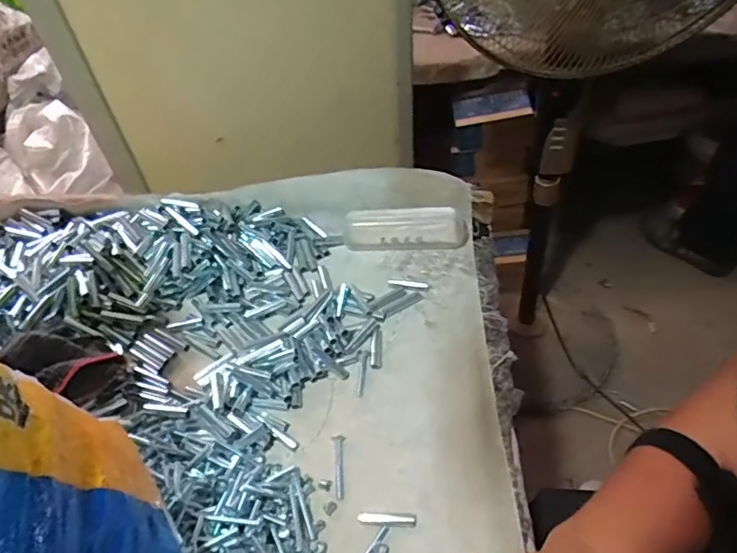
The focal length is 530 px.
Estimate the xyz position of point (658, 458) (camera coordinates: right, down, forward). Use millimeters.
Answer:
(213, 134, 392)

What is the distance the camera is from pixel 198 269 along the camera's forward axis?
2.025 feet

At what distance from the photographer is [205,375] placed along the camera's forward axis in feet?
1.806

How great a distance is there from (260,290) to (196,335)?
85 mm

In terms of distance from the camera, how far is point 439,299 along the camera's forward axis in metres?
0.596

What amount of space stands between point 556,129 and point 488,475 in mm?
661

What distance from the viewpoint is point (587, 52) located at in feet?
2.352

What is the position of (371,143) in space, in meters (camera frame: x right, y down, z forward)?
(0.005, -0.249, 0.997)

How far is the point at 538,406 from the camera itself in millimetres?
1213

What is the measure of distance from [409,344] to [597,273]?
45.09 inches

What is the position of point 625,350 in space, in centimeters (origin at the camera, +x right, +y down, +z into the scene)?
(62.8, 18.2, 130.2)

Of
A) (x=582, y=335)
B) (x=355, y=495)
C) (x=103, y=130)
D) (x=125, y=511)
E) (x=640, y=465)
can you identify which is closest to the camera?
(x=125, y=511)

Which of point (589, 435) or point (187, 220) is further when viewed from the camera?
point (589, 435)

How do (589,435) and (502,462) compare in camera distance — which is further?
(589,435)

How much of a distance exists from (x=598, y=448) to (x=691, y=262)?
677mm

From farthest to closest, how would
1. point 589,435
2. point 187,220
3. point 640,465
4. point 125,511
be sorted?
point 589,435 > point 187,220 > point 640,465 > point 125,511

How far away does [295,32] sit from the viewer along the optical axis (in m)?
0.788

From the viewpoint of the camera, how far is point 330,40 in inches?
31.95

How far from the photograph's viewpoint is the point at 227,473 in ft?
1.506

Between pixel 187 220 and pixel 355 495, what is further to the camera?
pixel 187 220

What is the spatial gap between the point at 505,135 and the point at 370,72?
1.966ft

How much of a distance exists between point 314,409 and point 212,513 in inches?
5.36

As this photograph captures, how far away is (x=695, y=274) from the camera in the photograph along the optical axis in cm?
150.3
